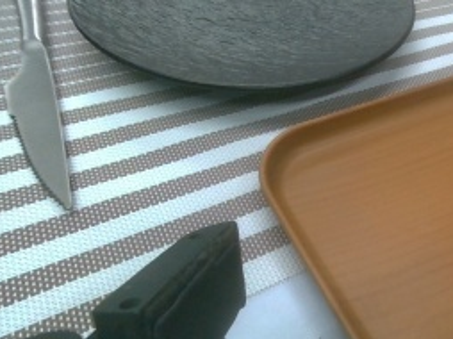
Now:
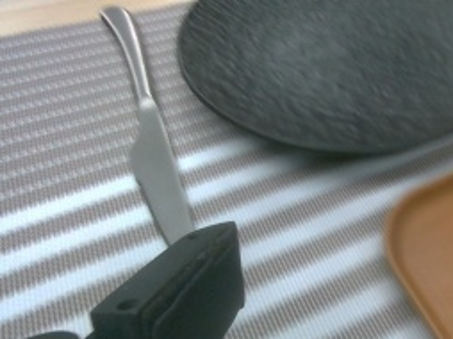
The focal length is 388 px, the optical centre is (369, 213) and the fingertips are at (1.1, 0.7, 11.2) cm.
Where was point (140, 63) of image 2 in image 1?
[33, 7]
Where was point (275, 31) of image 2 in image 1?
out of view
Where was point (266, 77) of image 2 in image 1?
[164, 26]
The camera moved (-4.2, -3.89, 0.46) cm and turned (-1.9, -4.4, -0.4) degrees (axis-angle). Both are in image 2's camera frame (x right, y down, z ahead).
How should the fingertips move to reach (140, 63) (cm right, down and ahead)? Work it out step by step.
Match in image 1: (33, 7)
Lens distortion: small
With the camera's turn undone = (33, 7) rotated by (1.9, 4.4, 0.4) degrees = (78, 1)
Shift in x = 78 - 140 = -62 px
Pixels from centre = 78 - 369 = -291 px
Depth = (focal length * move right - pixels from centre * move ahead) / shift = (388 * (-4.2) - (-291) * 0.46) / (-62) = (-1629.6 - (-133.86)) / (-62) = -1495.74 / (-62) = 24.1 cm
Right of the camera ≈ -14.3 cm
Down from the camera ≈ -9.5 cm
Offset = (right, down, depth) - fingertips = (-14.3, -9.5, 24.1) - (1.1, 0.7, 11.2) = (-15.4, -10.2, 12.9) cm
Is that point where the fingertips would close? no
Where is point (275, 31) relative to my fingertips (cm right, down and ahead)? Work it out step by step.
Match in image 1: out of view, so can't triangulate
Depth by eye ≈ 25.9 cm
Right of the camera ≈ -6.3 cm
Down from the camera ≈ -12.3 cm
Offset = (right, down, depth) - fingertips = (-6.3, -12.3, 25.9) - (1.1, 0.7, 11.2) = (-7.4, -13.0, 14.7) cm
Is that point where the fingertips would close? no
